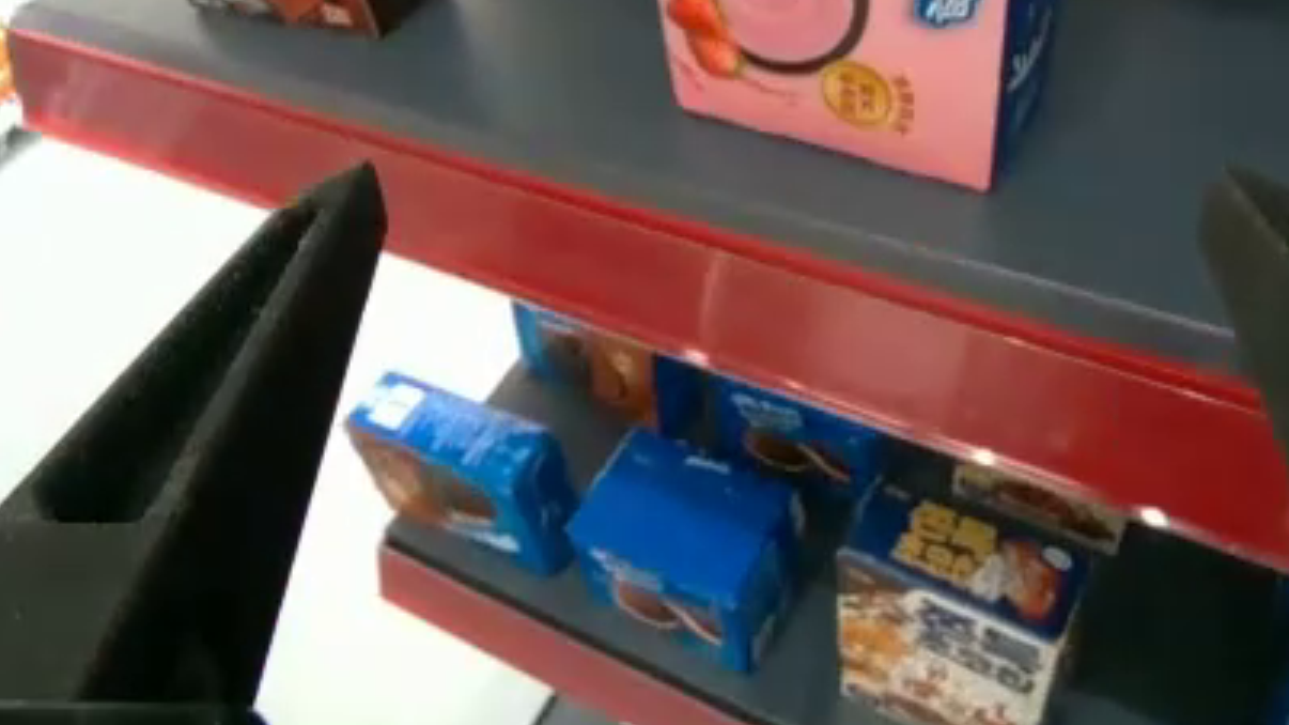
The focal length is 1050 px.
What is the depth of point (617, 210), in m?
0.29
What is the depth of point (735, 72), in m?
0.28
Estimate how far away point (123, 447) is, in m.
0.09
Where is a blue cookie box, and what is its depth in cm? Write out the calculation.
Location: (684, 530)
Opposite edges: (591, 489), (789, 594)
Size in pixels = √((789 - 591)² + (594 - 489)²) = 224 px
Actual size ≈ 12.5 cm
Depth = focal length × actual size / size in pixels = 1050 × 12.5 / 224 = 58.6 cm
